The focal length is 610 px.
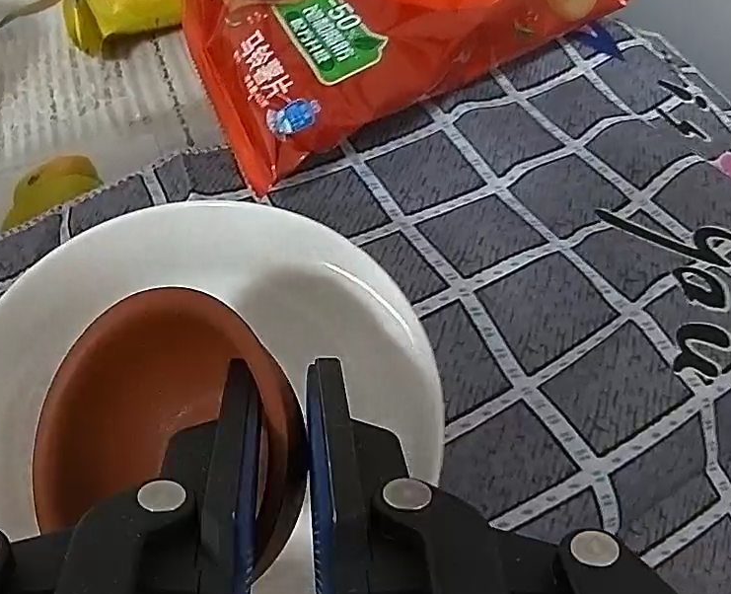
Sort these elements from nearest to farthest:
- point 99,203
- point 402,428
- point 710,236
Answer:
point 402,428 → point 710,236 → point 99,203

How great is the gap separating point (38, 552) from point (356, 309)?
0.096 meters

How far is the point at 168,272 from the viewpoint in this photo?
165mm

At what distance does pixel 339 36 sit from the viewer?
213mm

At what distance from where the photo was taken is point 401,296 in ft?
0.460

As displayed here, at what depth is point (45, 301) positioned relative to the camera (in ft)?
0.494

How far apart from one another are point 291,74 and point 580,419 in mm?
152

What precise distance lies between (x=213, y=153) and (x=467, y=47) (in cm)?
11.3

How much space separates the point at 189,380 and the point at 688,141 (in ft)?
0.753

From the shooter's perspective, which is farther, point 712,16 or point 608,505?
point 712,16

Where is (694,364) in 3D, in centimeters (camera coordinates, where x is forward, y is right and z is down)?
(16.9, 10.2, 2.3)

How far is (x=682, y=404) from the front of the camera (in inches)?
6.36

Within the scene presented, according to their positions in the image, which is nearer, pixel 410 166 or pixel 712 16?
pixel 410 166

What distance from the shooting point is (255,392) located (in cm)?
10.9

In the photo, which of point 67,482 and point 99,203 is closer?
point 67,482

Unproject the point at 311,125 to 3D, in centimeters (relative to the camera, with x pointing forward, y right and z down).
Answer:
(21.3, -1.9, -6.2)

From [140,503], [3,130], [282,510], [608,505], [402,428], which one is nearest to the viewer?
[140,503]

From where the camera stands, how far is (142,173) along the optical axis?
23.3 cm

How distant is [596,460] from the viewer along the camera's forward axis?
156 millimetres

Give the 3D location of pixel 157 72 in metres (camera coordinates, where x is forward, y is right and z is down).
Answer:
(0.285, -0.106, -0.115)

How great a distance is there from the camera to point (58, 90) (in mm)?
282

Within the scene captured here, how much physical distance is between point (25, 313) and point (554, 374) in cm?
15.5

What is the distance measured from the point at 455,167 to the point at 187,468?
0.183m
